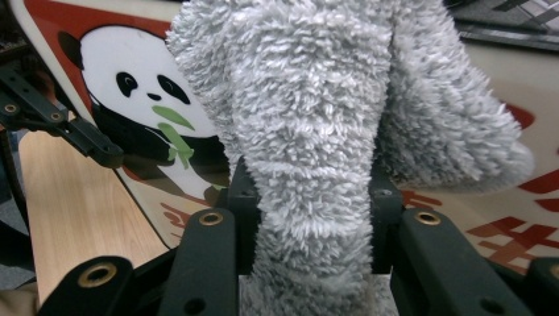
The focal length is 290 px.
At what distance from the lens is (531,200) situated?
11.8 cm

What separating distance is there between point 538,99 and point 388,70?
0.06 m

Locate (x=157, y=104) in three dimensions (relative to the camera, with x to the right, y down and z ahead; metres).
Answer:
(-0.066, -0.029, 0.156)

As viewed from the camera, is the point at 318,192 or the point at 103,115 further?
the point at 103,115

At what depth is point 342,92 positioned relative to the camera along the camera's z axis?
7.0 cm

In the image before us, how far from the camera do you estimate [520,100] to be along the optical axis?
0.08 metres

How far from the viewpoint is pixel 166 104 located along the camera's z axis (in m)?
0.15

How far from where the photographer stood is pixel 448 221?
7.1 cm

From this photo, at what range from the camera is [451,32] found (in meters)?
0.07

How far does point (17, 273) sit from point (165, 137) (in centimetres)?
127.2

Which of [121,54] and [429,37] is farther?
[121,54]

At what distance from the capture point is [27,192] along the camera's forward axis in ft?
1.37

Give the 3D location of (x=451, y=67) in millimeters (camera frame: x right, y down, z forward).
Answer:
(45, -23, 73)

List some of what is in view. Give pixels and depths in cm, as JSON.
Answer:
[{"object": "panda board", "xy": [132, 99], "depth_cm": 16.1}, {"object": "cloth", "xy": [310, 112], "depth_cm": 7.0}]

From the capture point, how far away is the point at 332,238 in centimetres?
7.0

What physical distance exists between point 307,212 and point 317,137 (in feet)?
0.06

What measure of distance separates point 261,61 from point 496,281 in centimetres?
6.7

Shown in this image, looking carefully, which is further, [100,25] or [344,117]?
[100,25]
